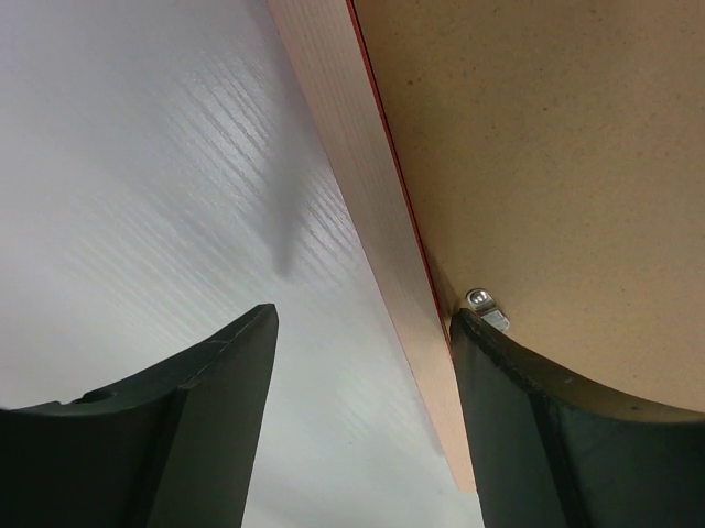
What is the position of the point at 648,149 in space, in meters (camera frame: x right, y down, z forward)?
(0.077, -0.031, 0.113)

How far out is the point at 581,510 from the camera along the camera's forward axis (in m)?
0.07

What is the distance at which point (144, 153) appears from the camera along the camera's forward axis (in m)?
0.13

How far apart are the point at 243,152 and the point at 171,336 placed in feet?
0.31

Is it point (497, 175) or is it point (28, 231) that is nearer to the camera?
point (497, 175)

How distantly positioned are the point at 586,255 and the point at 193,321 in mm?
146

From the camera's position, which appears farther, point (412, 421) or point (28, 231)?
point (412, 421)

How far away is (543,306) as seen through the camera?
150 mm

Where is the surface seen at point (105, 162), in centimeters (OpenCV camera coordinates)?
(-7.6, -3.1, 12.9)

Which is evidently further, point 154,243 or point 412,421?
point 412,421

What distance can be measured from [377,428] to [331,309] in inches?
3.58

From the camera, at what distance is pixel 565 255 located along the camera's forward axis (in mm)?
135

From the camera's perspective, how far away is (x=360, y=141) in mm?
112

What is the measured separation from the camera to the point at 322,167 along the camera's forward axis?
0.13 meters

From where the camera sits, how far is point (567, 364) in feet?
0.55

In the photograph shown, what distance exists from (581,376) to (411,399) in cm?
12.4

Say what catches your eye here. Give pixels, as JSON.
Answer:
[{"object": "metal clip", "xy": [486, 309]}]

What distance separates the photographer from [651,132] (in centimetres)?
11.0
